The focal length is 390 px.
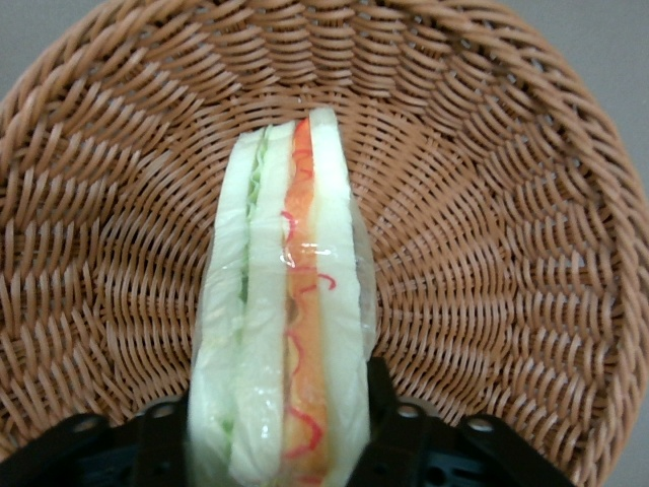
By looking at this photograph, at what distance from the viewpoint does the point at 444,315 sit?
0.20 meters

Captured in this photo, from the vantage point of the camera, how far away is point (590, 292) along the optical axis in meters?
0.17

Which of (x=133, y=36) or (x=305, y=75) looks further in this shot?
(x=305, y=75)

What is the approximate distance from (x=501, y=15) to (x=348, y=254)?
106mm

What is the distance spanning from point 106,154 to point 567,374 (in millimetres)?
236

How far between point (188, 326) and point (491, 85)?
0.18 metres

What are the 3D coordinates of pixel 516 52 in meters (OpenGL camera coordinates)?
(0.071, 0.074, -0.146)

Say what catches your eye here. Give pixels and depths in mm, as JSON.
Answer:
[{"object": "sandwich", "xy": [286, 345], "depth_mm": 112}]

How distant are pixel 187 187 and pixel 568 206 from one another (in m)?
0.18

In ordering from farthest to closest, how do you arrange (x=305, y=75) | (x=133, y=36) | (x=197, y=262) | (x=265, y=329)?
(x=197, y=262) → (x=305, y=75) → (x=133, y=36) → (x=265, y=329)

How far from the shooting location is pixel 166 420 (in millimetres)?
110

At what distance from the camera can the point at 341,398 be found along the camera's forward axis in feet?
0.36

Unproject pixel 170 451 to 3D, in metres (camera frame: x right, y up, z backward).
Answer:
(-0.036, -0.047, -0.091)

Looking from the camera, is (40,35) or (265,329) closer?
(265,329)

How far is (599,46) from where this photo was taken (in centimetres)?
20.3

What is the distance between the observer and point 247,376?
108 mm

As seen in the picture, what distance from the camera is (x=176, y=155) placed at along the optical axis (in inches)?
7.69

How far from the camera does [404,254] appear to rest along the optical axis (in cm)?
20.1
